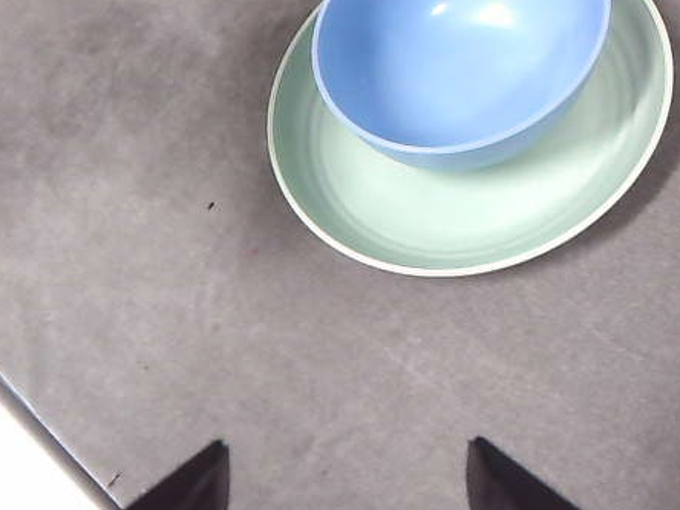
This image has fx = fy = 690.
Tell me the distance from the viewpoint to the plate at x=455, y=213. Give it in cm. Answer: I'd say 34.6 cm.
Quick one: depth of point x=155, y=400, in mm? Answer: Depth: 361 mm.
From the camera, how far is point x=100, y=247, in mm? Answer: Close to 410 mm.
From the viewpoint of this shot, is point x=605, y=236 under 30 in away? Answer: Yes.
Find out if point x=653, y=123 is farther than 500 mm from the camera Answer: No.
